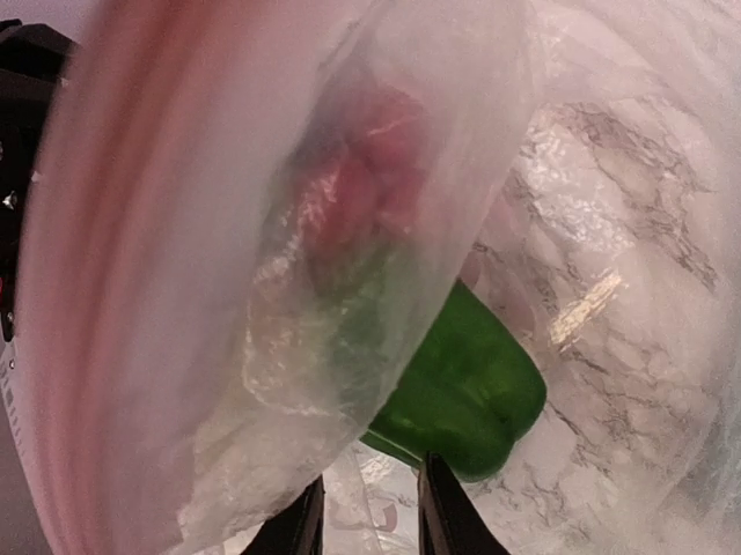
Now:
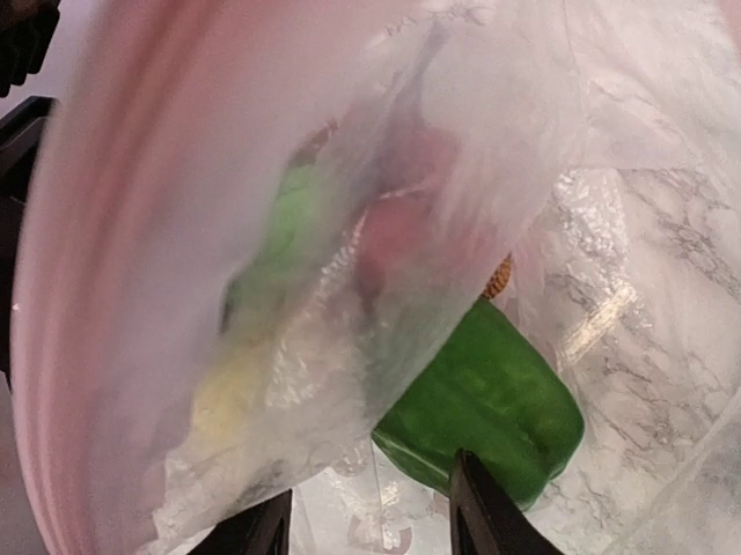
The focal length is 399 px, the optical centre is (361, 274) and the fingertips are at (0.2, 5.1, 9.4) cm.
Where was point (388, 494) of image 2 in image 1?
[370, 471]
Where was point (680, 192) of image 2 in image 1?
[651, 170]
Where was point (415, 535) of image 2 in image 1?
[399, 514]
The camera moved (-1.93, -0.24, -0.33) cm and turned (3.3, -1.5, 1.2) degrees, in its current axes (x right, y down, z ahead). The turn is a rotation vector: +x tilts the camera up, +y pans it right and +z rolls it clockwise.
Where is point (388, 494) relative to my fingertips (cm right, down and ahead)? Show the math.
Same point in image 1: (370, 471)
Lens distortion: too large to triangulate
Depth ≈ 18.4 cm
Right of the camera ≈ 1.4 cm
Down from the camera ≈ 11.3 cm
Offset = (right, down, depth) - fingertips = (1.4, 11.3, 18.4) - (0.2, 5.1, 9.4) = (1.2, 6.2, 9.0) cm
Would the fingertips close on that exact spot? no
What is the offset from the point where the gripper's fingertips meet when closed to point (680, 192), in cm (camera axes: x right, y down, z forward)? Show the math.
Same point in image 1: (651, 170)
Lens distortion: too large to triangulate
Depth ≈ 17.4 cm
Right of the camera ≈ 18.2 cm
Down from the camera ≈ -4.7 cm
Offset = (right, down, depth) - fingertips = (18.2, -4.7, 17.4) - (0.2, 5.1, 9.4) = (18.0, -9.8, 8.0) cm
Would the fingertips close on that exact spot? no
